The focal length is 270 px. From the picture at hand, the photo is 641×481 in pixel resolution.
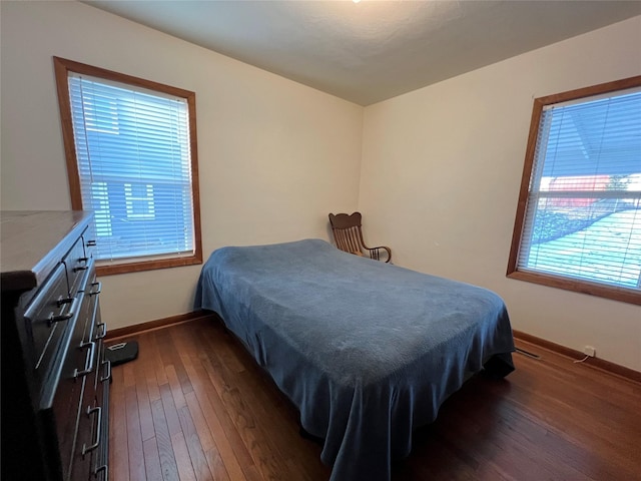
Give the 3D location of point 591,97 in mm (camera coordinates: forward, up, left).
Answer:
(1967, 1059, -2010)

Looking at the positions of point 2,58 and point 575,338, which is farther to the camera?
point 575,338

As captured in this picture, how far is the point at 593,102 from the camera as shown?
1.98 metres

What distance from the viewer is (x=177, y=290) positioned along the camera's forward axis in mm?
2447

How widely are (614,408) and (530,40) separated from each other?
8.58 ft

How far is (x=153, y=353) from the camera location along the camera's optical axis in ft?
6.59

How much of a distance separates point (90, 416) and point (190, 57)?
2549 mm

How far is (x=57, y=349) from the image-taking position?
65cm

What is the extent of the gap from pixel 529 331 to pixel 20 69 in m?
4.25

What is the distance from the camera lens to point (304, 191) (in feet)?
10.4

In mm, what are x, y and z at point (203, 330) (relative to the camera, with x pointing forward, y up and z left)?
(2400, -812, 1056)

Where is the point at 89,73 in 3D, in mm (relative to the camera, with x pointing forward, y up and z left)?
(1856, 1168, 1617)

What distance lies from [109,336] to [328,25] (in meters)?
2.93

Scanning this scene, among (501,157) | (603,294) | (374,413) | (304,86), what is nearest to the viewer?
(374,413)

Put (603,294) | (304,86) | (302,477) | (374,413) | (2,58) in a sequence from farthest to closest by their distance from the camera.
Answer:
(304,86)
(603,294)
(2,58)
(302,477)
(374,413)

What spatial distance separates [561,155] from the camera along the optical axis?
84.7 inches

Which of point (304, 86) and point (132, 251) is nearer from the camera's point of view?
point (132, 251)

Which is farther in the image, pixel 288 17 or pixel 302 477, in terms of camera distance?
pixel 288 17

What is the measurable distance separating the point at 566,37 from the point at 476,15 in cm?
83

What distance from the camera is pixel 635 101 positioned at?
1.82 metres

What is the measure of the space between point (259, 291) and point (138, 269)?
3.90 feet

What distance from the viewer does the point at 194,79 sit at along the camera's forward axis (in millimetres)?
2283

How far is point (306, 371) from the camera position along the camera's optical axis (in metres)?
1.15
